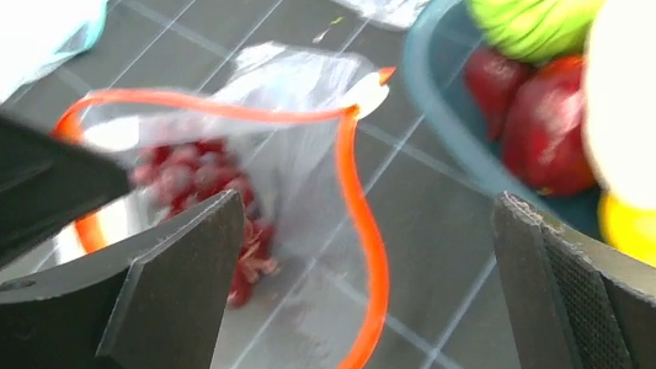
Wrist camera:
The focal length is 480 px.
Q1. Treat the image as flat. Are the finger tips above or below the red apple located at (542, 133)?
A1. below

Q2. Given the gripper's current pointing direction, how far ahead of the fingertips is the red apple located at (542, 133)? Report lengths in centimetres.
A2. 10 cm

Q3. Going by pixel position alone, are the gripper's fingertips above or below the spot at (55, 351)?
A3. above

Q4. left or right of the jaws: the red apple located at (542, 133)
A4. right

